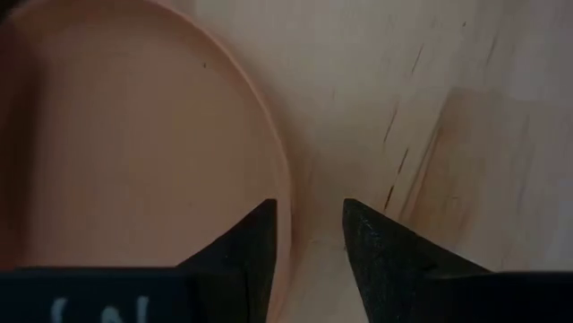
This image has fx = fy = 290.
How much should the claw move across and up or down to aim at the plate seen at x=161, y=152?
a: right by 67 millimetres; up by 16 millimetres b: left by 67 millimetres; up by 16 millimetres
b
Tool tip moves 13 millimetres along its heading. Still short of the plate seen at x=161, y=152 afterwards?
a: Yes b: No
a
